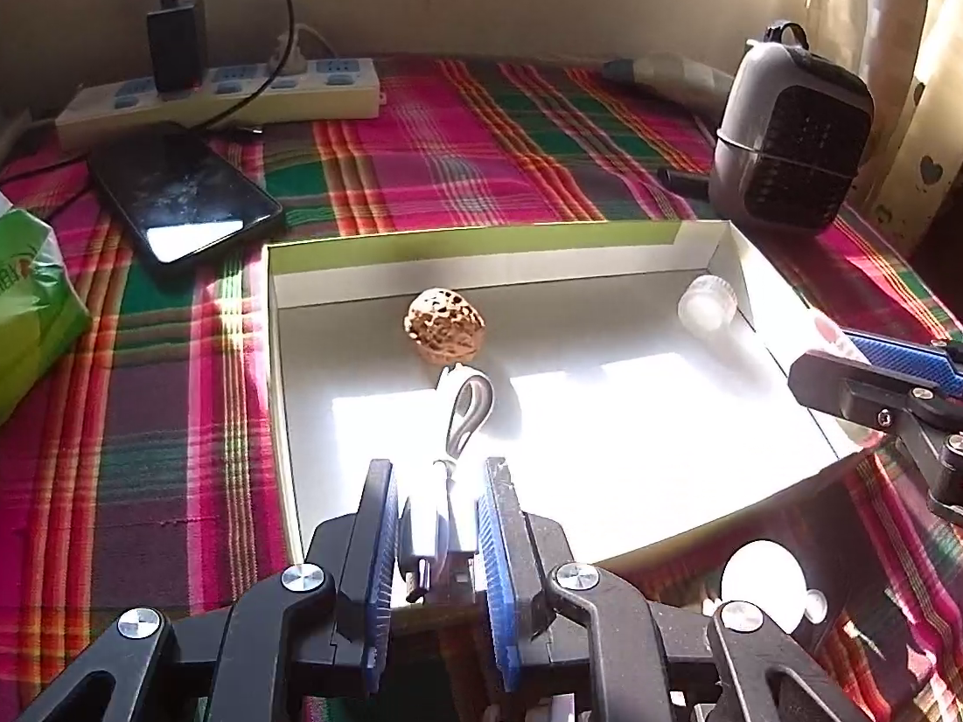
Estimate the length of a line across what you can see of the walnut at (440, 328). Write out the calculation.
Physical size ~ 2.6 cm
Edge pixels: (416, 345), (473, 307)
Apparent size = sqrt((473 - 416)**2 + (345 - 307)**2) = 69 px
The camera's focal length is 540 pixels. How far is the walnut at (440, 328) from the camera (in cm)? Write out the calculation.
Depth = focal length * physical size / apparent size = 540 * 2.6 / 69 = 20.3 cm
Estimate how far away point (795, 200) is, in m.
0.30
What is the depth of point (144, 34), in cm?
38.8
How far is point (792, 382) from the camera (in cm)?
15.0
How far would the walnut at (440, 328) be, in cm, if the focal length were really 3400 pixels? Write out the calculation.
Depth = focal length * physical size / apparent size = 3400 * 2.6 / 69 = 128.1 cm
